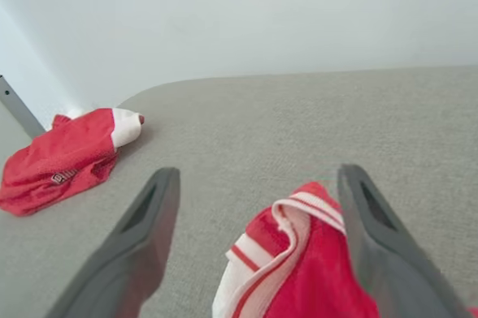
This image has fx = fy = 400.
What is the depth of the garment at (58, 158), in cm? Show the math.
Physical size ≈ 17.6 cm
Endpoints: (0, 184), (143, 121)
Size in pixels = √((143 - 0)² + (184 - 121)²) = 156 px
Depth = focal length · physical size / size in pixels = 400 · 17.6 / 156 = 45.1 cm
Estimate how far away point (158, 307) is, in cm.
27.2
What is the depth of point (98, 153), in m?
0.44
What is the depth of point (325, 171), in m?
0.32
